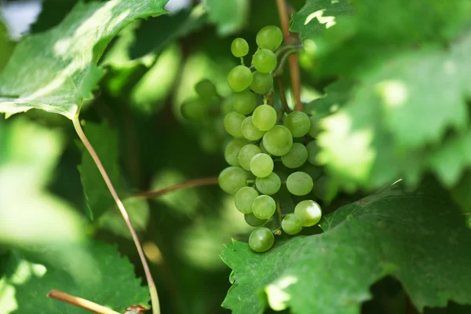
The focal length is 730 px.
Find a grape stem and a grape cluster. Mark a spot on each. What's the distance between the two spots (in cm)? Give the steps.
Grape stem: at (177, 188), depth ≈ 41.4 cm
Grape cluster: at (266, 147), depth ≈ 34.3 cm
Gap across the image ≈ 5.2 cm
Depth gap = 41.4 − 34.3 = 7.1 cm
Distance = √(gap across the image² + depth gap²) = √(5.2² + 7.1²) = 8.8 cm
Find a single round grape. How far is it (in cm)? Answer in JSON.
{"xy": [232, 179], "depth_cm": 36.0}
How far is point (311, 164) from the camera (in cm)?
35.4
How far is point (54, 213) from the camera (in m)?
0.425
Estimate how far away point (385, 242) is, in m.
0.307
